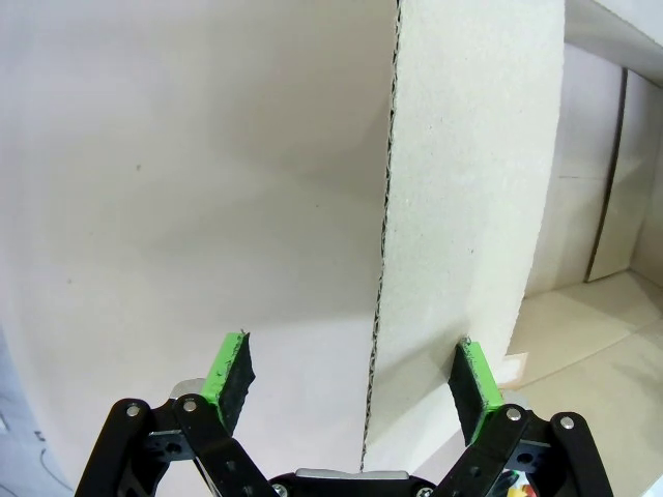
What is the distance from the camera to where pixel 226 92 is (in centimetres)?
20.7

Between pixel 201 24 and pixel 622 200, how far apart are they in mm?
443

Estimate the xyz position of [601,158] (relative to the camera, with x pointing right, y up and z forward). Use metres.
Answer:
(0.275, 0.097, 0.306)

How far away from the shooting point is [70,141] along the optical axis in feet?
0.618

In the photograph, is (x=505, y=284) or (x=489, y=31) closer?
(x=489, y=31)

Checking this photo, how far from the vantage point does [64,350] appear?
23.7cm

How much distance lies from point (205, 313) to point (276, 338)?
2.29 inches

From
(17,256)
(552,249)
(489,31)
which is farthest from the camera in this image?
(552,249)

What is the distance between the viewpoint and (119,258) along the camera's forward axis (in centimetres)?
22.6

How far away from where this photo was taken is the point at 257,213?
0.796ft

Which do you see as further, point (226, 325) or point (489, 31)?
point (226, 325)

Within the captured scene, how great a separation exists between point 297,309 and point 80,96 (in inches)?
8.37

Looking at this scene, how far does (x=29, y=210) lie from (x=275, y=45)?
0.196 metres

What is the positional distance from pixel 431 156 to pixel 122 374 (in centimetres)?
28.0

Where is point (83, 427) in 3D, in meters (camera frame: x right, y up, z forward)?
(-0.229, -0.159, 0.267)

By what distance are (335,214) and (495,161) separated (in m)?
0.157

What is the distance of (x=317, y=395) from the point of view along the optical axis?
0.319 meters

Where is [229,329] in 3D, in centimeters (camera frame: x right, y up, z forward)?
(-7.6, -5.6, 27.0)

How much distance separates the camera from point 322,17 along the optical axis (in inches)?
7.99

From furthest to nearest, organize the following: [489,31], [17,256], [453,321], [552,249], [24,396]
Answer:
[552,249]
[24,396]
[17,256]
[453,321]
[489,31]

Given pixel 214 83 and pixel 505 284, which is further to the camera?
pixel 214 83

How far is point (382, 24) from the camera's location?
0.701ft

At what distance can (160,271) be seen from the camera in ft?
0.782
